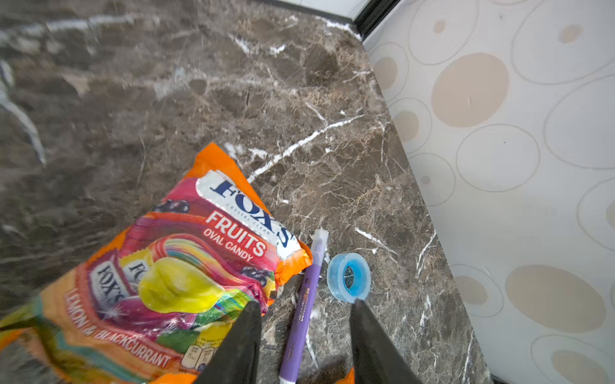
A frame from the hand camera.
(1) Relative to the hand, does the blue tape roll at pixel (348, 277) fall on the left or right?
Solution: Right.
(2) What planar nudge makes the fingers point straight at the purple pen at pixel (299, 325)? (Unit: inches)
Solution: Left by 0.2 inches, then down by 4.2 inches.
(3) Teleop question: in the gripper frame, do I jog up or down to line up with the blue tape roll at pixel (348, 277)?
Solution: Down.
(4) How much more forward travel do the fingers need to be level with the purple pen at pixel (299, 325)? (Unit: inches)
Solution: 2.5 inches.
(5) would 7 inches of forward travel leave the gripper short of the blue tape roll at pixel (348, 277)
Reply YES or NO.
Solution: NO.
